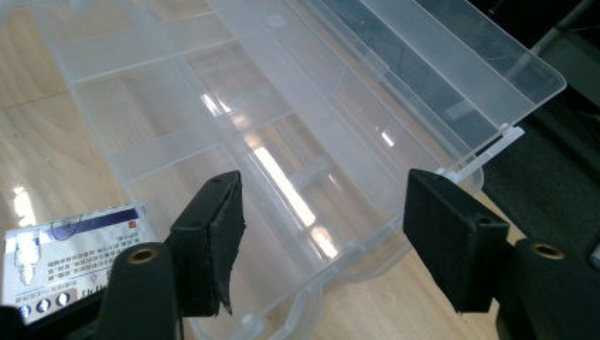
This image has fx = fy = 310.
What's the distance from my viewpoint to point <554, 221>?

117.9cm

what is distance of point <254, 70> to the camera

36.8cm

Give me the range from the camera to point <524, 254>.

6.3cm

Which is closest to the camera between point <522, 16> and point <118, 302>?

Point <118, 302>

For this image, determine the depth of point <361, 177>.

31.4cm

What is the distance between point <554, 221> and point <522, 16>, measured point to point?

104.3cm

